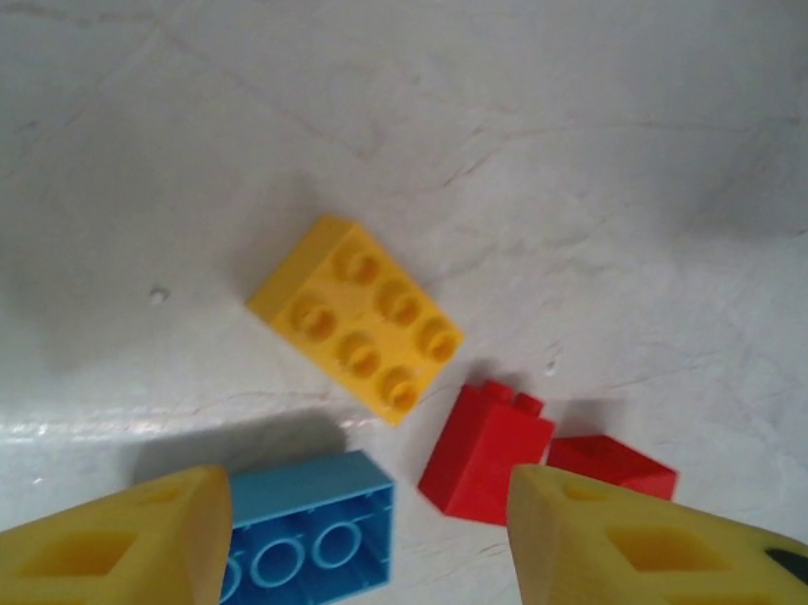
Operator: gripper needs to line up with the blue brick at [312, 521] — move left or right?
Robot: Left.
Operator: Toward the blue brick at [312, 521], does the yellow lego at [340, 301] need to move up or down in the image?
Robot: Down.
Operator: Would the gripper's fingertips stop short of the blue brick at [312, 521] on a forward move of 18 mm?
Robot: Yes.
